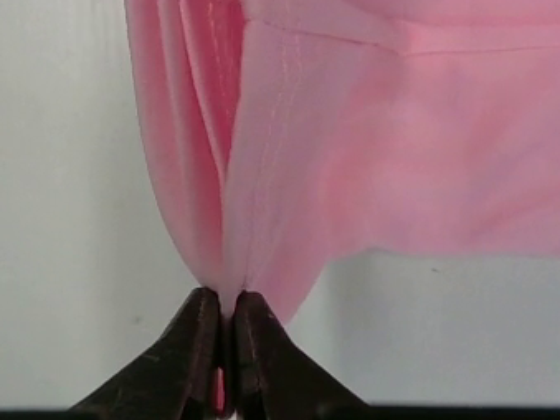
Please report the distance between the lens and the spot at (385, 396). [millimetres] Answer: 291 millimetres
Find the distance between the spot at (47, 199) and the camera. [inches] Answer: 10.6 inches
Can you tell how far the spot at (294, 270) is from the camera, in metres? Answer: 0.261 metres
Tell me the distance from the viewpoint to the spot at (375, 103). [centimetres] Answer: 24.4 centimetres
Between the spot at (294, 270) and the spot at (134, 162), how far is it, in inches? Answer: 3.1 inches
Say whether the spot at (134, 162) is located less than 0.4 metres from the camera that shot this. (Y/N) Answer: Y
